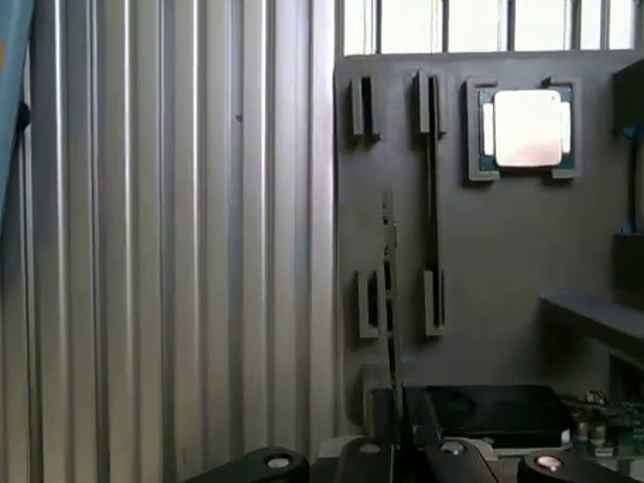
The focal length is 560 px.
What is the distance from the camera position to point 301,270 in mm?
333

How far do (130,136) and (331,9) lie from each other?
140 millimetres

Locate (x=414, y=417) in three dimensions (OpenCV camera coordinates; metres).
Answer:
(0.022, 0.042, 0.131)

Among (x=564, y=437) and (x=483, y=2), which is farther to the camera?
(x=483, y=2)

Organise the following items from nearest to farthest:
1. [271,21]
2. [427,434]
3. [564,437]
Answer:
[427,434] → [564,437] → [271,21]

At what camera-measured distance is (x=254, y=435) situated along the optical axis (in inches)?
13.19

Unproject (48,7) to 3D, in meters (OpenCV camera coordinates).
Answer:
(-0.159, -0.136, 0.333)

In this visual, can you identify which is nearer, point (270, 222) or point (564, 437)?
point (564, 437)

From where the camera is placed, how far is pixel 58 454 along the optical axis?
1.107 ft

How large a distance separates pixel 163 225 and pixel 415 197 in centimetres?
15.1

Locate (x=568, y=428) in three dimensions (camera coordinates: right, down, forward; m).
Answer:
(0.115, 0.087, 0.249)

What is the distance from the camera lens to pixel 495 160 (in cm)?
30.8

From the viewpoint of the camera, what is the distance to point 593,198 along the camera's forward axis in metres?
0.317

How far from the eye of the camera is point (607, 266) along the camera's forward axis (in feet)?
1.041

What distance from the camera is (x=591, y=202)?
1.042ft

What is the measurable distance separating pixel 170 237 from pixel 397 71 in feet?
0.544

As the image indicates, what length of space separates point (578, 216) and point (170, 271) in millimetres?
244

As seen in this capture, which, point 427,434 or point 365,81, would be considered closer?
point 427,434

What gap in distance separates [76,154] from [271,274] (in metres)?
0.135

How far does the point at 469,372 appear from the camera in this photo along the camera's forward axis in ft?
1.048

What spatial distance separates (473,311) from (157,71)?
0.233m

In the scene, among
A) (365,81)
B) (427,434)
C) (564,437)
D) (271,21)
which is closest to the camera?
(427,434)

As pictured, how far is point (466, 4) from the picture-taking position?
0.325m
